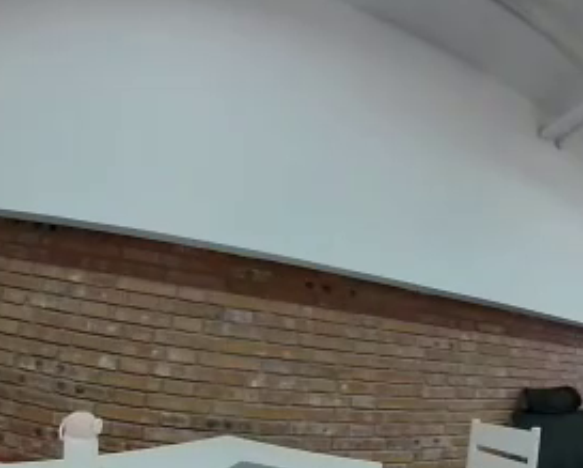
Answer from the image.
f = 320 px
From the viewpoint of this shot, is pixel (139, 244) under 8.5 feet away? Yes or no?
yes
Compute the depth of pixel (554, 390) in camera coordinates. Use feet. Round it.
approx. 4 feet
Checking: how far is pixel (344, 180) from my camera right now in feet? Round it.
approx. 5 feet
Estimate the distance between the camera and pixel (502, 201). Use feet. Round it.
approx. 5 feet
How far is pixel (139, 244) to pixel (554, 390) in feet? Round it.
approx. 7 feet
dist pixel (325, 383) to pixel (502, 201) in feet? Round it.
approx. 4 feet
Please report the distance between the lens and pixel (432, 345). Use feet. Round it.
approx. 4 feet
